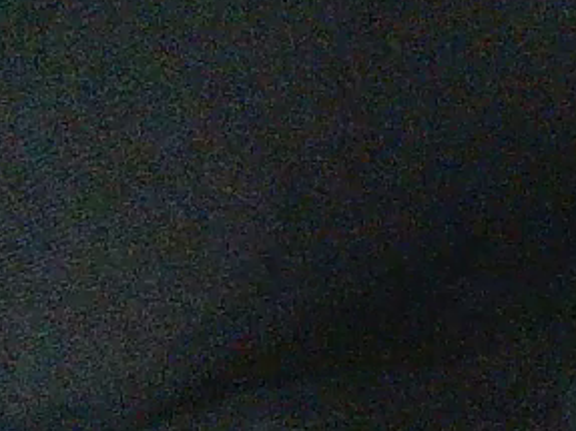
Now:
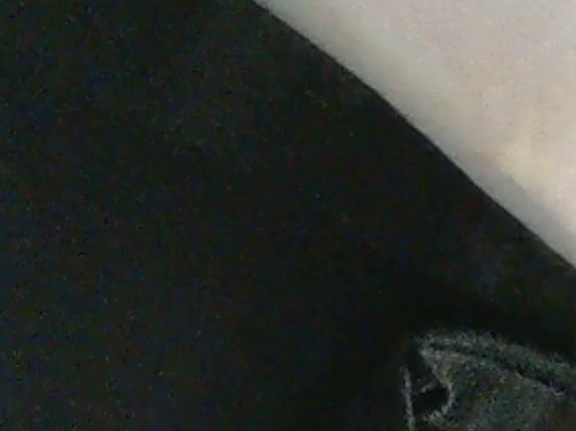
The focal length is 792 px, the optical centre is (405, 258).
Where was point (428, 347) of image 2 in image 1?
moved
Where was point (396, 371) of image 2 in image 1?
moved
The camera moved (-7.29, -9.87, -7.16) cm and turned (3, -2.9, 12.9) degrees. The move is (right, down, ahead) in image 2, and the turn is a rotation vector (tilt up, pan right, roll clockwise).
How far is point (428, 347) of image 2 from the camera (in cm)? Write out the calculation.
In image 1: it moved, so can't triangulate
Depth by eye ≈ 10.1 cm
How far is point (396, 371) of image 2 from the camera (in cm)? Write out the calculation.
In image 1: it moved, so can't triangulate
Depth by eye ≈ 10.1 cm
